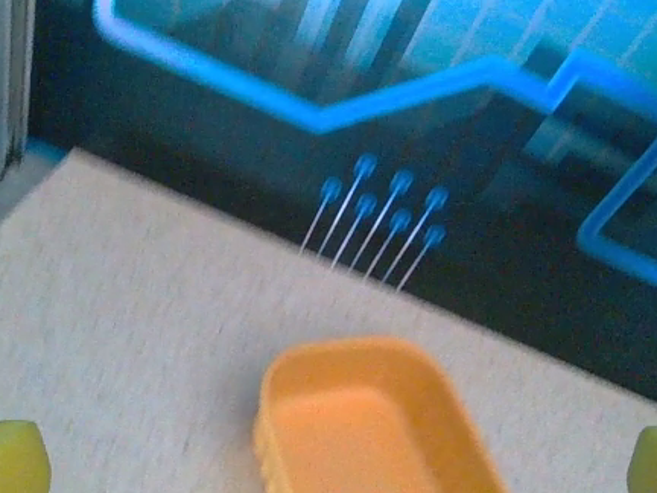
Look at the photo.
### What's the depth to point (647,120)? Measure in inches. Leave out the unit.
18.6

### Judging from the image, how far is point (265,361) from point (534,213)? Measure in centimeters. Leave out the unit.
27.8

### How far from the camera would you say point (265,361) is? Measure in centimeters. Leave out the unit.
50.4

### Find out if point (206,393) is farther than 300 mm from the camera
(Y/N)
Y

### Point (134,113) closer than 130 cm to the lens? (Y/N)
Y

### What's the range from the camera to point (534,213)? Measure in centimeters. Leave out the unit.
54.4

